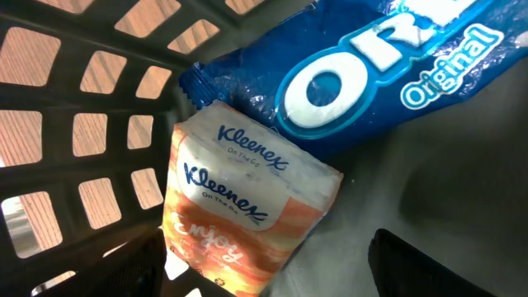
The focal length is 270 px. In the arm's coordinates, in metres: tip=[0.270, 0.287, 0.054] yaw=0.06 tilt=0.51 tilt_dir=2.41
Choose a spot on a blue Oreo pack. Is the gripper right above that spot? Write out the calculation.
Blue Oreo pack: pixel (364, 63)
Where the gripper would land: (263, 243)
Gap right in the picture ≈ 0.031 m
Gap up in the picture ≈ 0.062 m
Picture right, in the arm's axes = (cos(yaw), sin(yaw)) = (cos(0.06), sin(0.06)) = (0.998, 0.060)
Picture up, in the arm's axes = (-sin(yaw), cos(yaw)) = (-0.060, 0.998)
Move = gap right × picture right + gap up × picture up = 0.031 × (0.998, 0.060) + 0.062 × (-0.060, 0.998) = (0.027, 0.064) m
Target = tip + move = (0.270, 0.287) + (0.027, 0.064) = (0.297, 0.351) m
Distance to move = √(0.027² + 0.064²) = 0.069 m
Lined up (within 0.02 m)? 0.069 ≥ 0.02, so no
